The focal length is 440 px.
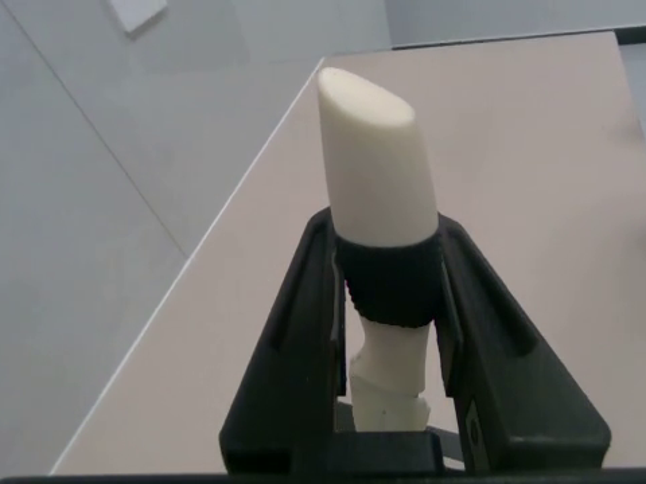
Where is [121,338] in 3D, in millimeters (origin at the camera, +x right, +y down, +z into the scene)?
(-231, 111, 518)

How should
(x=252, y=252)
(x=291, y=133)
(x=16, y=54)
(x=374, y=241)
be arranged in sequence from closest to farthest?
(x=374, y=241), (x=16, y=54), (x=252, y=252), (x=291, y=133)

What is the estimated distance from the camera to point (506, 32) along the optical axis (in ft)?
7.75

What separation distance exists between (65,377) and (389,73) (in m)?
0.78

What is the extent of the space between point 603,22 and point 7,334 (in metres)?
2.87

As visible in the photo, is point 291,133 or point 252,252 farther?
point 291,133

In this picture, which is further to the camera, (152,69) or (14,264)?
(152,69)

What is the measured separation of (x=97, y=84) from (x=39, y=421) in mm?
341

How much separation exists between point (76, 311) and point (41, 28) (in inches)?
10.61

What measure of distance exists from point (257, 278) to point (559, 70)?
0.66 m

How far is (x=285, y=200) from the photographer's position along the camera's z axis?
67.9 cm

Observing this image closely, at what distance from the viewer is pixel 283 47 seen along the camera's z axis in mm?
844

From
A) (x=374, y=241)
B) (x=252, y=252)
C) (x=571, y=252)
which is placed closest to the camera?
(x=374, y=241)

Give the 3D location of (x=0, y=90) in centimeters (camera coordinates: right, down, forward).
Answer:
(-27.1, -12.7, 38.6)

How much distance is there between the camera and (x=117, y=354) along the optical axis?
1.691ft

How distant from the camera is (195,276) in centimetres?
60.1

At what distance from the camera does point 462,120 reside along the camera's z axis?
0.73 meters

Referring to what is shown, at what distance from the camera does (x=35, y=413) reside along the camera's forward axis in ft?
1.41

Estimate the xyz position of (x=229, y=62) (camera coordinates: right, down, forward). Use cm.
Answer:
(-14.3, -27.5, 68.4)

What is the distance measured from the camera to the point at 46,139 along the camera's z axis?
1.393ft

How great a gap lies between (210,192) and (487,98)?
19.81 inches

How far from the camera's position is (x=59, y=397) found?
1.482ft
